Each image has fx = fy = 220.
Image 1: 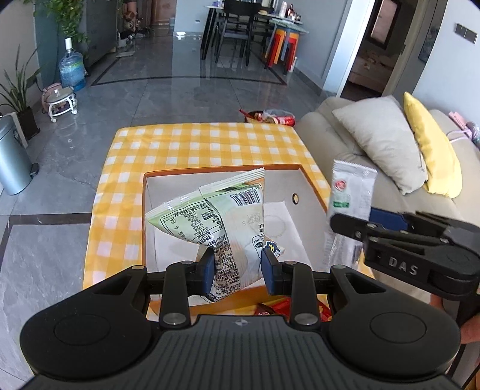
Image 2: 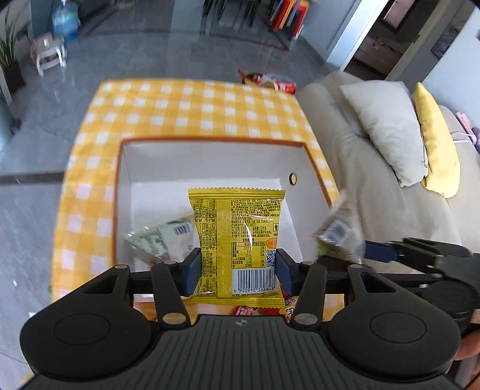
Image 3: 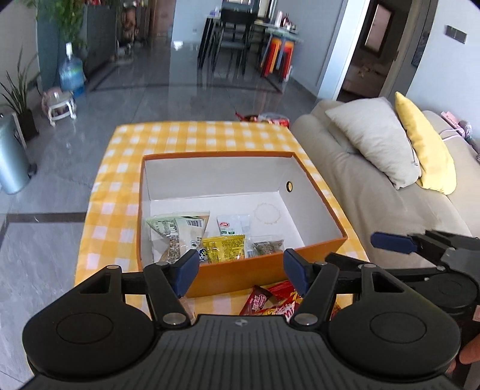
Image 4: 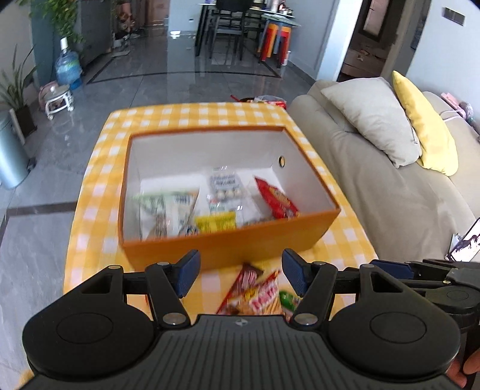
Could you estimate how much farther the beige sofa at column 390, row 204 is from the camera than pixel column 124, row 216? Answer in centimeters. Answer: 27.6 centimeters
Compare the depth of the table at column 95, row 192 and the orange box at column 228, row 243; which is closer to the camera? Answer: the orange box
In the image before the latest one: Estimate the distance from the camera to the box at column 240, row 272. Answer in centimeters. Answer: 28.0 centimeters
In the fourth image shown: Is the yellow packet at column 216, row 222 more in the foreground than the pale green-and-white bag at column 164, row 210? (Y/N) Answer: N
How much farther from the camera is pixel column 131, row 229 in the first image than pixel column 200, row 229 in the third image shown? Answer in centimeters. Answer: 5.3 centimeters
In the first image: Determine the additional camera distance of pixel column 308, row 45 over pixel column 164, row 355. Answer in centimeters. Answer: 211.3 centimeters
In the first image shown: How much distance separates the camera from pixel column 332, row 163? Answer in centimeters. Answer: 76.0 centimeters
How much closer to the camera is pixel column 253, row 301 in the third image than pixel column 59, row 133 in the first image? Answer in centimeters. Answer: 82.1 centimeters
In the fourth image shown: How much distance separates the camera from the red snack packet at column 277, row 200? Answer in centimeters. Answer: 38.2 centimeters
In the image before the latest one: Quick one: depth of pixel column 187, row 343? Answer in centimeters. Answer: 4.9 centimeters
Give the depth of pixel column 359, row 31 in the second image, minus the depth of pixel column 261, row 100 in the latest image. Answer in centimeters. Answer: 46.4 centimeters
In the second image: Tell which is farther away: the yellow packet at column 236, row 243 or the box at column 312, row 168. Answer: the box
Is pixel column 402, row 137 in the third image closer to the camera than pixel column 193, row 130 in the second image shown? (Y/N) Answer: N
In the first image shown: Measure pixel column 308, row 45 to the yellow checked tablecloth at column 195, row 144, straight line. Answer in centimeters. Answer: 251.5 centimeters
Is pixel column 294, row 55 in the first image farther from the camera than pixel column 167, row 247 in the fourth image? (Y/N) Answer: Y
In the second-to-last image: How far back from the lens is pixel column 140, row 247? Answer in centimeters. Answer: 24.7 centimeters
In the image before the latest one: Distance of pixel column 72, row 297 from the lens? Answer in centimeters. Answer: 5.8 centimeters
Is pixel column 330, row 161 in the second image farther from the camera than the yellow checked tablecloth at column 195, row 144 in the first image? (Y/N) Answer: Y
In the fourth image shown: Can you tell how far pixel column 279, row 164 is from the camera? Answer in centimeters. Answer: 46.5 centimeters
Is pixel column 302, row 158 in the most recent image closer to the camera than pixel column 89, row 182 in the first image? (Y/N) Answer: Y
